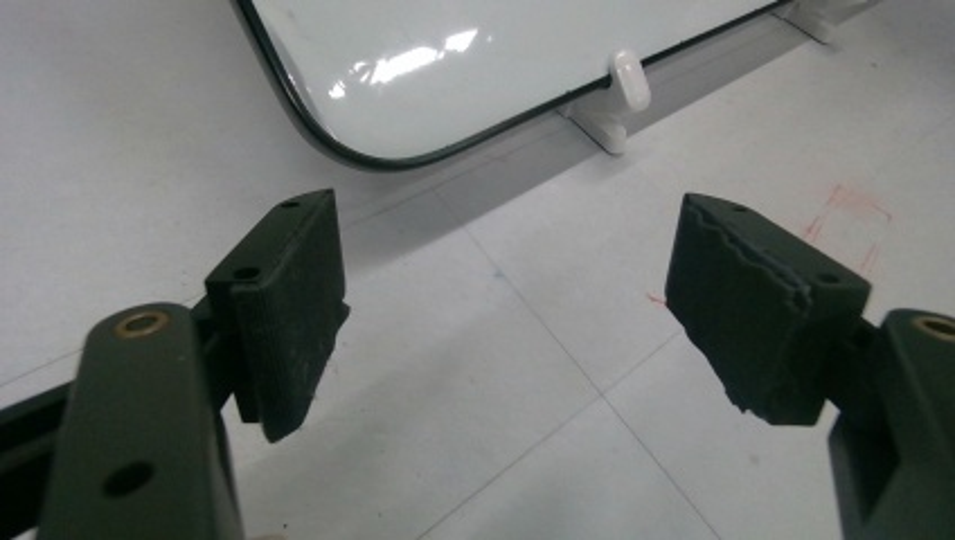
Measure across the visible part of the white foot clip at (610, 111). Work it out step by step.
True size ≈ 3.1 cm
Edge pixels: (589, 134), (646, 75)
Size in pixels = √((646 − 589)² + (134 − 75)²) = 82 px
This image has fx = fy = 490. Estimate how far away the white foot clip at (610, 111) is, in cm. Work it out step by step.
Distance = focal length × true size / size in pixels = 490 × 3.1 / 82 = 18.5 cm
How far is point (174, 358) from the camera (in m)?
0.065
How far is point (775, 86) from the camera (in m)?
0.242
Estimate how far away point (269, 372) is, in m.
0.076
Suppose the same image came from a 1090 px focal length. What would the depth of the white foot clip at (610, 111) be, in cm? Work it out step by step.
Distance = focal length × true size / size in pixels = 1090 × 3.1 / 82 = 41.2 cm
